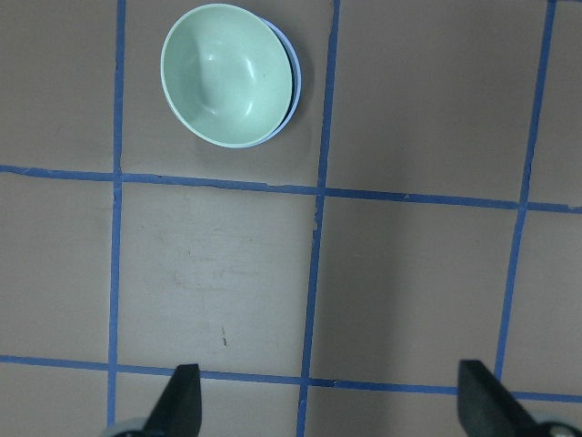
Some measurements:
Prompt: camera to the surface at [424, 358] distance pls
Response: 20.8 in

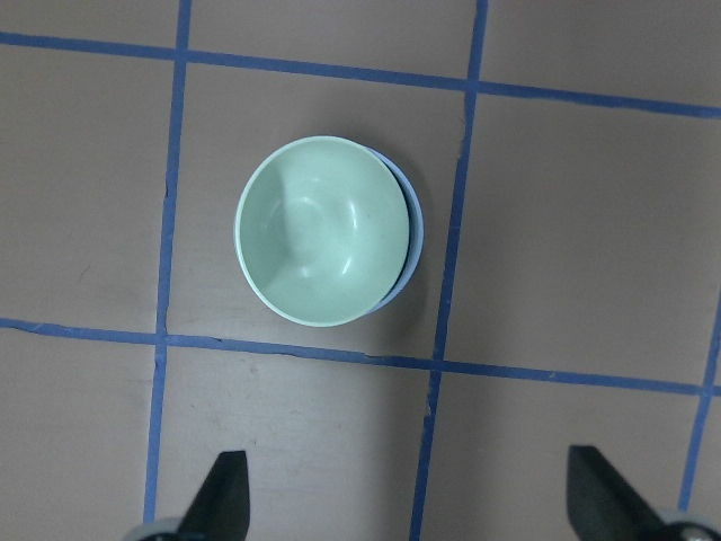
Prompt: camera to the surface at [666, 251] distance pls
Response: 17.7 in

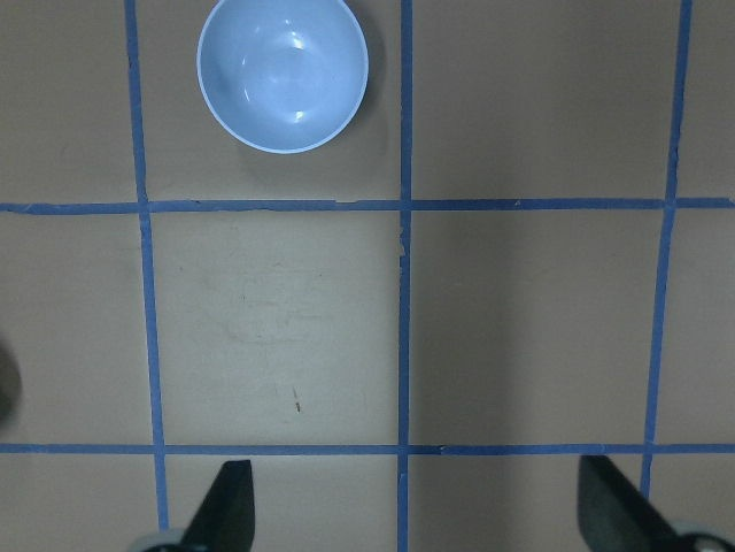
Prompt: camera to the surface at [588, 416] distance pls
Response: 20.5 in

